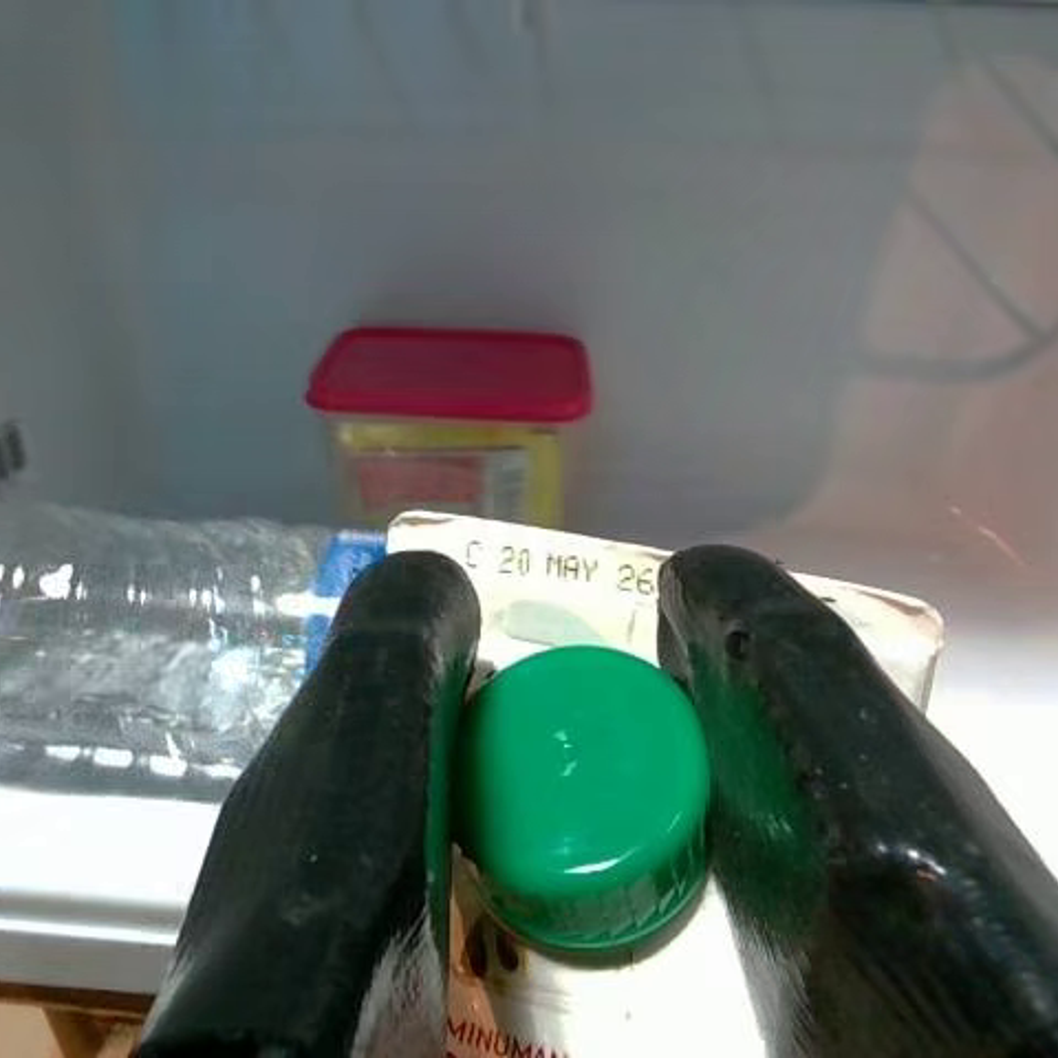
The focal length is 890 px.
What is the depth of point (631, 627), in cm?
11.0
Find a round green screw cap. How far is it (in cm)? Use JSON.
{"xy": [578, 759], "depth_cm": 8.1}
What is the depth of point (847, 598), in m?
0.105
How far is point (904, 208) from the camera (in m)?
0.296
